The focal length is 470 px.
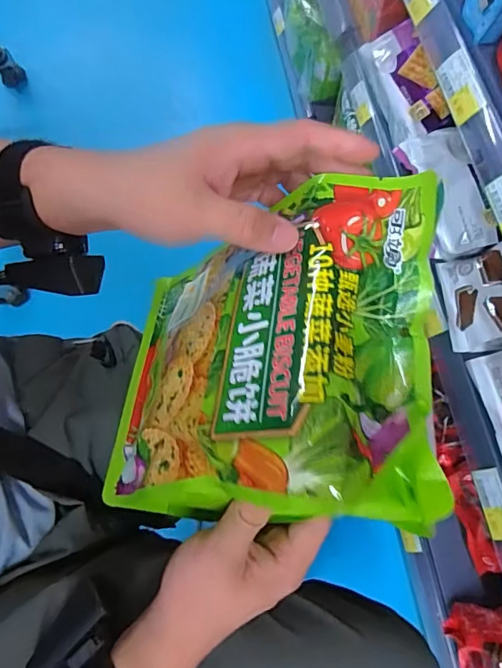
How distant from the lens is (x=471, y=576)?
0.804 meters

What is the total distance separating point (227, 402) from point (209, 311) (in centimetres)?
8.3

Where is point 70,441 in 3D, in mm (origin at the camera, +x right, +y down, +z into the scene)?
(-162, 92, 442)

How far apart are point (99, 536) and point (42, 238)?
27.8cm

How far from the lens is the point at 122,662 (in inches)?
13.28

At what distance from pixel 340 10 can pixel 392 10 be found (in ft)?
0.819

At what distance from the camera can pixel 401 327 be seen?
26.9 cm

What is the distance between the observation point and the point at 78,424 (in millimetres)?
441

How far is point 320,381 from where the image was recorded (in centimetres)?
24.0

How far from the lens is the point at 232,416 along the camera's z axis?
268 mm

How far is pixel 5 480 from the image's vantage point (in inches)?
16.46

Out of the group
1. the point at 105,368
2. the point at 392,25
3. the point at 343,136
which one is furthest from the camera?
the point at 392,25

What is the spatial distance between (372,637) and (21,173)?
44.8cm

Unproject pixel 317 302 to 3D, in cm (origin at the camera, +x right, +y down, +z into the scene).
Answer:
(3.7, -1.9, 25.9)

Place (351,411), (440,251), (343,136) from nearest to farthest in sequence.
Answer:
(351,411) < (343,136) < (440,251)

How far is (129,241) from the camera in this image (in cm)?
107.0

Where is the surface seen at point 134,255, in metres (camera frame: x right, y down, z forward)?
(-0.261, -0.187, 1.066)

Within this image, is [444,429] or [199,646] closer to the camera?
[199,646]

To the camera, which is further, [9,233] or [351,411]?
[9,233]

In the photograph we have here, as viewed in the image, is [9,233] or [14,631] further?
[14,631]

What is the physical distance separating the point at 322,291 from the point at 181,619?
234mm

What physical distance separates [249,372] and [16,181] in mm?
197

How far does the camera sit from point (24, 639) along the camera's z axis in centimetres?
38.7
